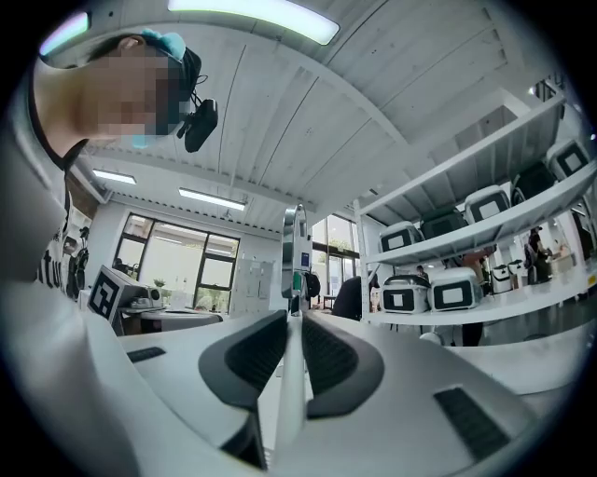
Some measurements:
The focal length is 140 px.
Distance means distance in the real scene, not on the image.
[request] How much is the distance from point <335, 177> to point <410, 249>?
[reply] 5.4ft
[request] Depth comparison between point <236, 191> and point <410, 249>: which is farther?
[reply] point <236, 191>
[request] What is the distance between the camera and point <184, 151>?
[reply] 4.8ft
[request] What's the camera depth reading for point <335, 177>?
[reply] 6.7ft
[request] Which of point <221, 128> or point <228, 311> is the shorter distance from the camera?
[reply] point <221, 128>
